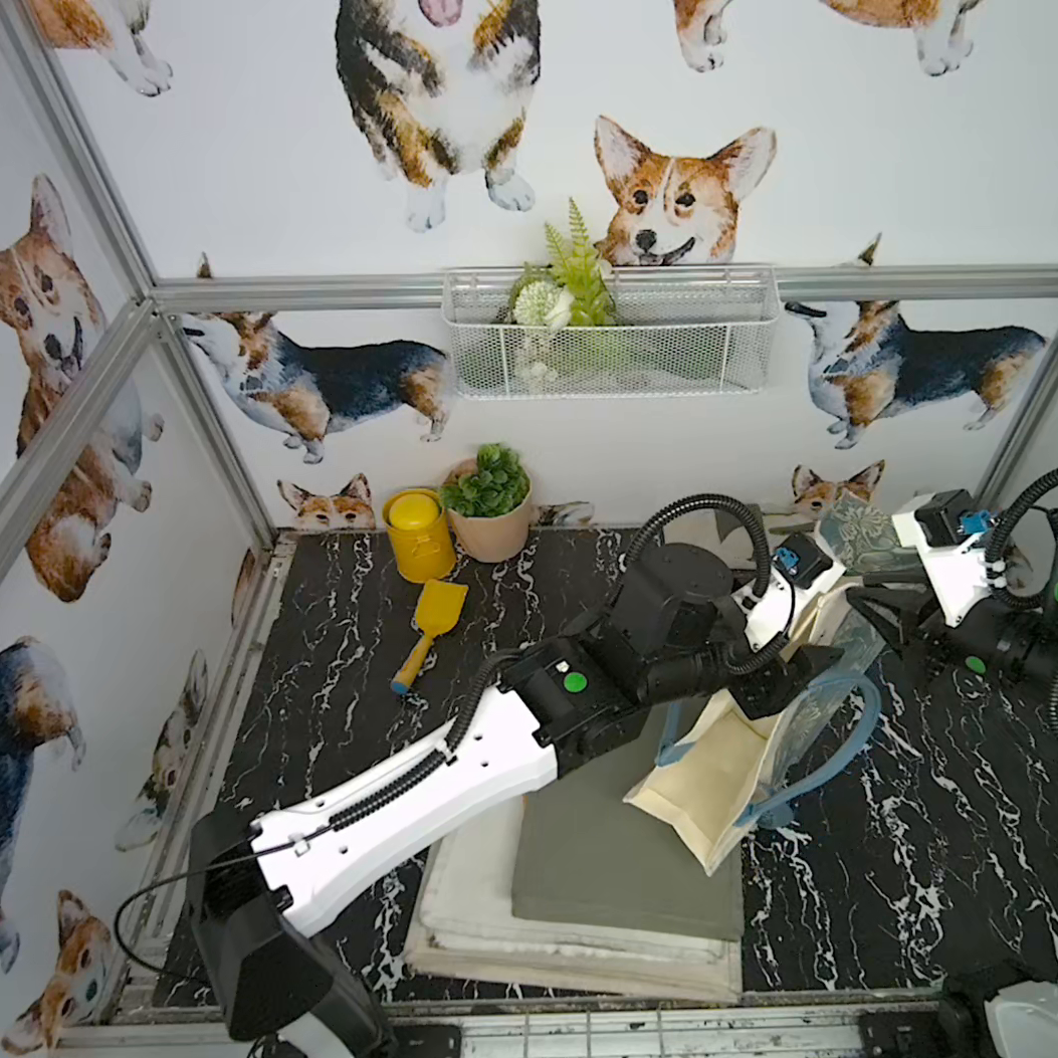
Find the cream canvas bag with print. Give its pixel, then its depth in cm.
(616, 976), 79.0 cm
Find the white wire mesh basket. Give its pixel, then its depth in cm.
(683, 331), 86.0 cm
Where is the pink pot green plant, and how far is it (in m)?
(487, 497), 1.088 m
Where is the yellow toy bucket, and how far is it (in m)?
(424, 554), 1.111 m
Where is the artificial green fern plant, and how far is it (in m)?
(562, 308), 0.831 m
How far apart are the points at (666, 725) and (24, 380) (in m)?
0.733
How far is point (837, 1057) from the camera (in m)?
0.773
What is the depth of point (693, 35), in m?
0.765
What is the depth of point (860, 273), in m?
0.961
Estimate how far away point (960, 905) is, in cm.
86.1
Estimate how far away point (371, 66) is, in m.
0.780
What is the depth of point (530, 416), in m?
1.121
